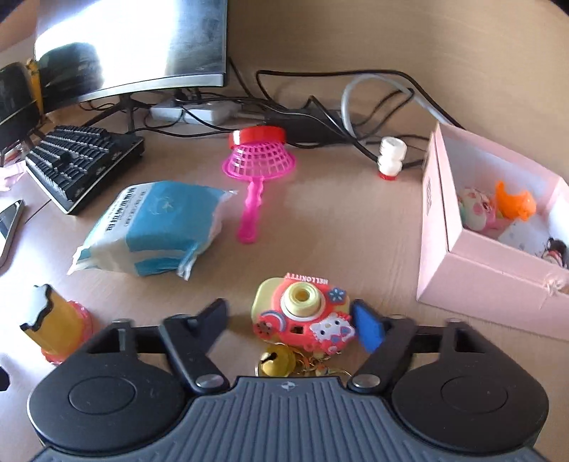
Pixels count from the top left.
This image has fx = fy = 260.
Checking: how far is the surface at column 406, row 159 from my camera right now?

About 0.305 m from the camera.

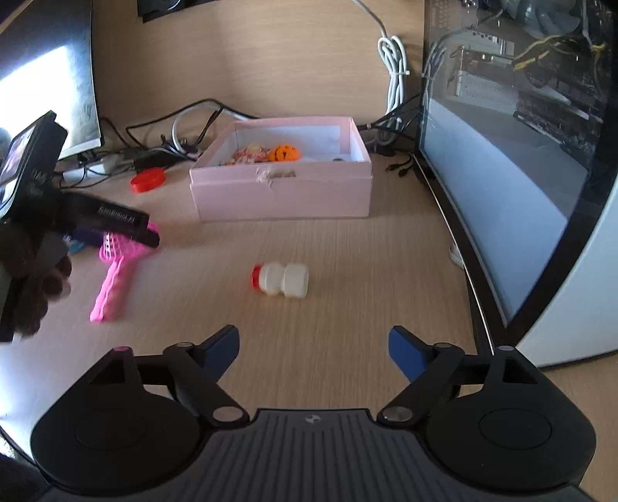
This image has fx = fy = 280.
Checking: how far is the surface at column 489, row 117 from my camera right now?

About 0.189 m from the camera.

